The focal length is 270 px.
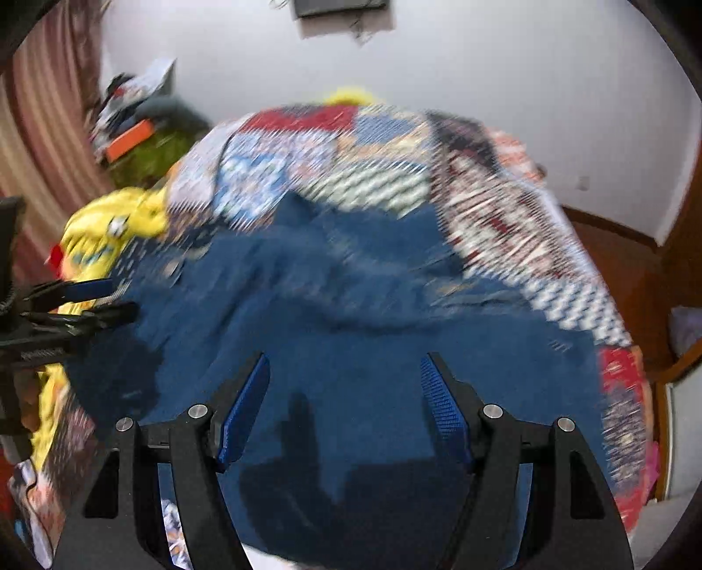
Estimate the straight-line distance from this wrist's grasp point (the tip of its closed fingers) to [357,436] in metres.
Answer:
0.060

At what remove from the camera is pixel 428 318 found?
0.196 metres

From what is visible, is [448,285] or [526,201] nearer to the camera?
[448,285]

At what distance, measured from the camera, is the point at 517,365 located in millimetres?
171

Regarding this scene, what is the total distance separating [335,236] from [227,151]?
37.4 centimetres

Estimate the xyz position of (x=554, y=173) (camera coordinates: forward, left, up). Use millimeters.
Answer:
(971, -1080, 600)

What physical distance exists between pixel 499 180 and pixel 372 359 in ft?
1.322

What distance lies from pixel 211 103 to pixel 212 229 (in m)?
1.306

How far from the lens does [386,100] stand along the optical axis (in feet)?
3.260

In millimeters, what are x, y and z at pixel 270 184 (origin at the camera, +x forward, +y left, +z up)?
(444, 128, 189)

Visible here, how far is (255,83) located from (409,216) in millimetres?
1328

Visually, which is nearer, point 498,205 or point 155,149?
point 498,205

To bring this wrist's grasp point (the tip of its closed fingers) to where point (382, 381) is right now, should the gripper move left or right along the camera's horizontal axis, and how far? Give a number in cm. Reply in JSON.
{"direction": "right", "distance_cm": 2.5}

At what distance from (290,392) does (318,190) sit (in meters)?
0.263

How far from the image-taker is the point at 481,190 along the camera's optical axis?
0.364 metres

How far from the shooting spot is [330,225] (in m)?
0.254

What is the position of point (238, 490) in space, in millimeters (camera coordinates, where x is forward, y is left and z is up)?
(130, 68, -130)

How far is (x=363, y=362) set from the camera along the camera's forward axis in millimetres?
182

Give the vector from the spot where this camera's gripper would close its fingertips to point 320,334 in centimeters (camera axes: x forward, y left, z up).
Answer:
(6.4, 1.7, 0.5)

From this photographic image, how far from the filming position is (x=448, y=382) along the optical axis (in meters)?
0.088

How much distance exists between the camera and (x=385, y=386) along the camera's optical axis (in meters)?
0.171

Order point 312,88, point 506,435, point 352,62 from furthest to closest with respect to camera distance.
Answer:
point 312,88
point 352,62
point 506,435

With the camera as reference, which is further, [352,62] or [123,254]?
[352,62]

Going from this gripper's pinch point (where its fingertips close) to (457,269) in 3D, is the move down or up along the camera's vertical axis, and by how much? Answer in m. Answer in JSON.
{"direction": "up", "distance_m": 0.055}

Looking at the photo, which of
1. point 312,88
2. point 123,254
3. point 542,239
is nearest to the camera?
point 542,239

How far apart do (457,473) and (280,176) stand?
1.581 feet

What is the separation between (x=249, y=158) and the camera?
444mm
